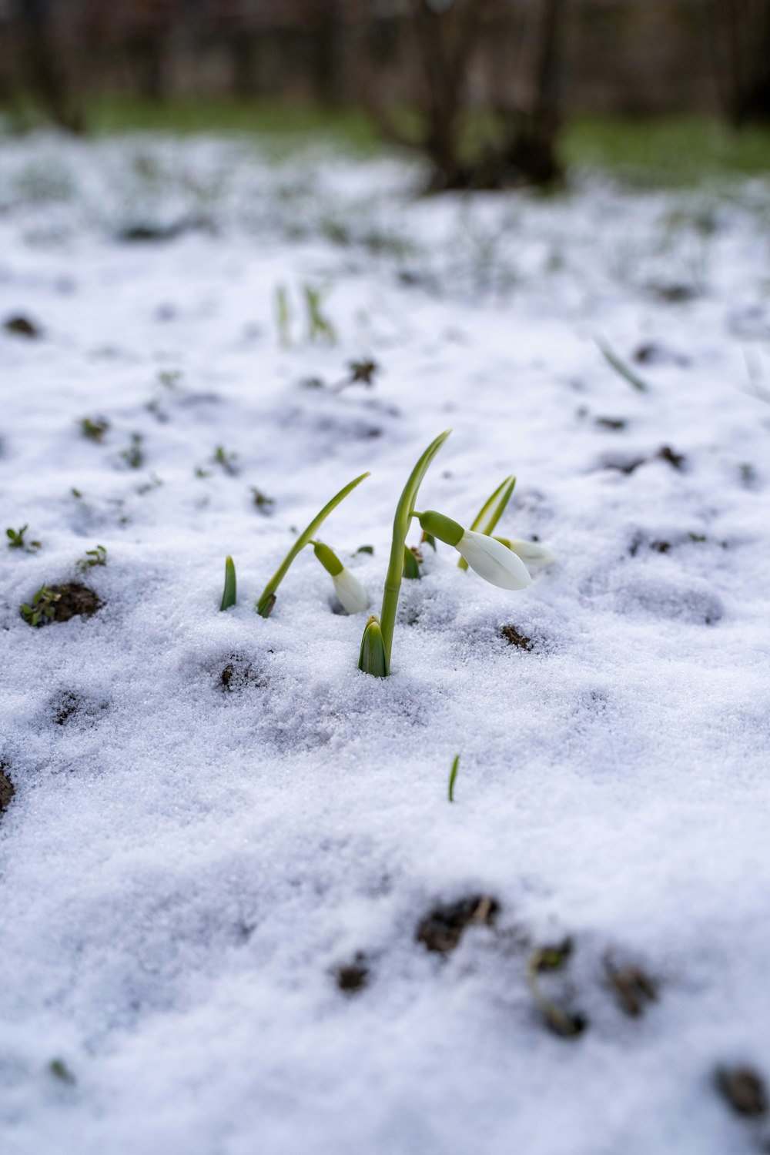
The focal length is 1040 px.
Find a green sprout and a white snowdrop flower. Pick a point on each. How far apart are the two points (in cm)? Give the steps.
Green sprout: at (395, 570), depth ≈ 29.3 cm
White snowdrop flower: at (479, 551), depth ≈ 29.2 cm
Offset across the image ≈ 2.4 cm
Depth offset = 29.3 - 29.2 = 0.1 cm
Straight-line distance = √(offset across the image² + depth offset²) = √(2.4² + 0.1²) = 2.4 cm
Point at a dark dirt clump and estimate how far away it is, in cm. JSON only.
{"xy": [455, 922], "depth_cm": 24.4}
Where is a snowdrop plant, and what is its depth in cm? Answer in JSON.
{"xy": [441, 531], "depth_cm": 28.9}
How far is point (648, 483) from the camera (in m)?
0.41
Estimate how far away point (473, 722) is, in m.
0.29
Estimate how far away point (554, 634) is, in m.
0.32
